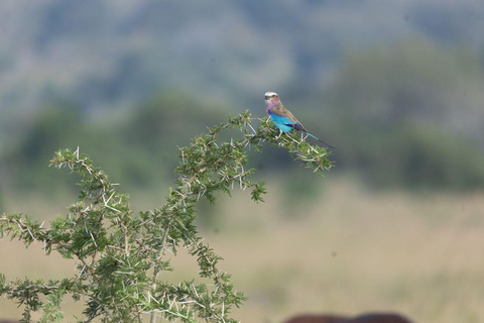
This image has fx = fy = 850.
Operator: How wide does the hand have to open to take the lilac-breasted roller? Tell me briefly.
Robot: Maybe 0.07 meters.
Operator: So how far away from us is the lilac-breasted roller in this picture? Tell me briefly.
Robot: About 3.16 meters.
